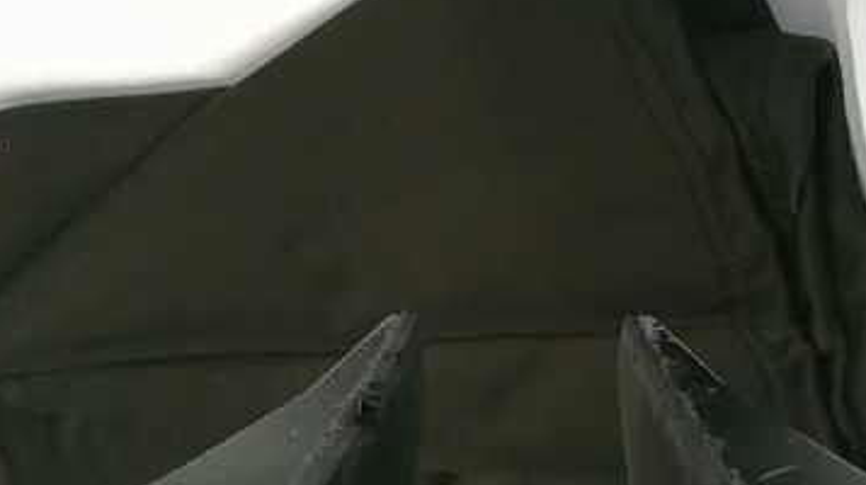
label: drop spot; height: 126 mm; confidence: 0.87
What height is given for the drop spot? 126 mm
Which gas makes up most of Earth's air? Nitrogen
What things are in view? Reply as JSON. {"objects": ["dark fabric item", "two gripper fingers", "white surface"]}
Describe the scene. A dark piece of fabric with visible seams and folds lies on a white surface and fills most of the view. Two worn, dark gripper fingers reach in from the bottom edge, with a gap between them.
How big is the sideways gap from the hand to the shirt at pixel (466, 214), and which way? [millimeters] left 15 mm
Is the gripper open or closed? The gripper is open.
